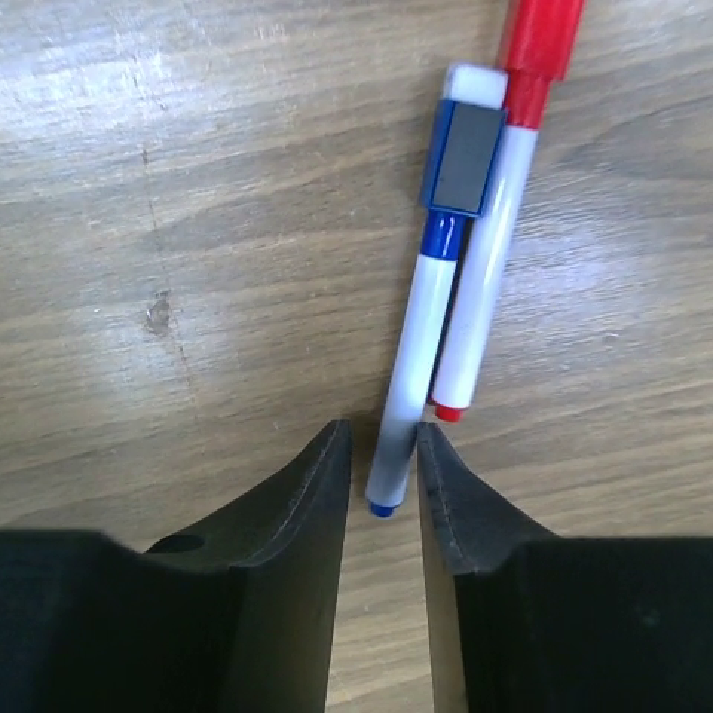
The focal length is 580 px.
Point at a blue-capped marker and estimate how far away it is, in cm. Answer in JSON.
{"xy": [468, 125], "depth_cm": 12.0}
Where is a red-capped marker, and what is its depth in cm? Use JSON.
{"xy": [541, 28], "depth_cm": 11.5}
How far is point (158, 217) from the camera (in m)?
0.129
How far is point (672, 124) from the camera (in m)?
0.136
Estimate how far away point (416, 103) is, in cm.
12.7
